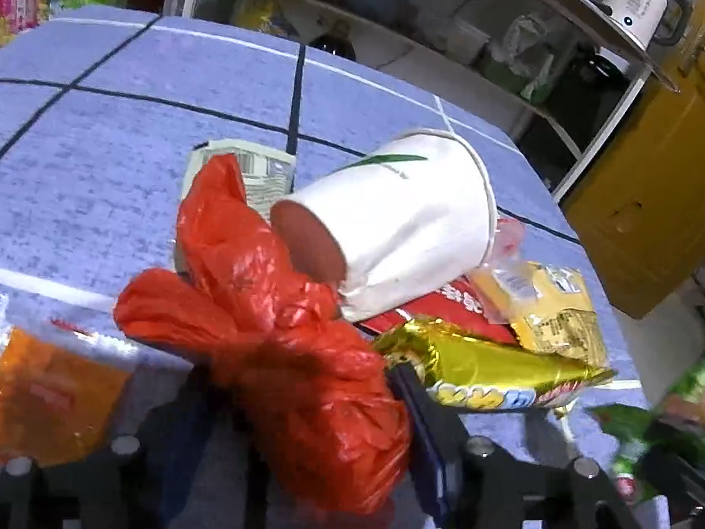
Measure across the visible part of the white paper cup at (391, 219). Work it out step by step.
Real size ≈ 6.1 cm
Edges: (359, 159), (430, 293)
Size in the image = √((430 − 359)² + (293 − 159)²) = 152 px
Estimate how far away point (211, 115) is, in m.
0.233
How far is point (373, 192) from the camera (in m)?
0.128
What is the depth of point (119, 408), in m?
0.107
